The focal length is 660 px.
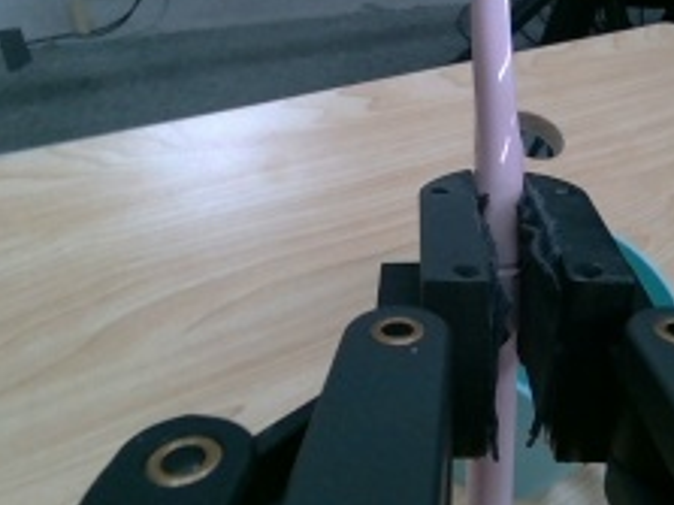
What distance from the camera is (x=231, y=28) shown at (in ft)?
5.245

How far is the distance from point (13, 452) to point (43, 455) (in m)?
0.011

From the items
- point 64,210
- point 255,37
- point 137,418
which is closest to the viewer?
point 137,418

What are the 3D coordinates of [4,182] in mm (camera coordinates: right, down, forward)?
(-172, -37, 368)

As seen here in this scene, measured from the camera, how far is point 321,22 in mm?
1670

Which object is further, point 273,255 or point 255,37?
point 255,37

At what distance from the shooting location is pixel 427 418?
6.0cm

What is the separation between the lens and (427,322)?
0.074 m

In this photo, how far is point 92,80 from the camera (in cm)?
142.3

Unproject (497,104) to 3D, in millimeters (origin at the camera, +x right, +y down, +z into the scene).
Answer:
(25, -23, 99)

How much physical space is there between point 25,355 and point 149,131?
0.155 m

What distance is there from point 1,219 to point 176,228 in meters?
0.084

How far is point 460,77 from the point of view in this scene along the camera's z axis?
481 millimetres

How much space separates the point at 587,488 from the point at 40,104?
1338mm

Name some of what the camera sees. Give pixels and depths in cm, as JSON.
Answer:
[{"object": "pink handle", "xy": [494, 86], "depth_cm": 9.9}]

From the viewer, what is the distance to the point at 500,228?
3.86 inches

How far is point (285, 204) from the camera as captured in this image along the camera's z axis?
380mm

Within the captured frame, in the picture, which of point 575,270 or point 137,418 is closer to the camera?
point 575,270
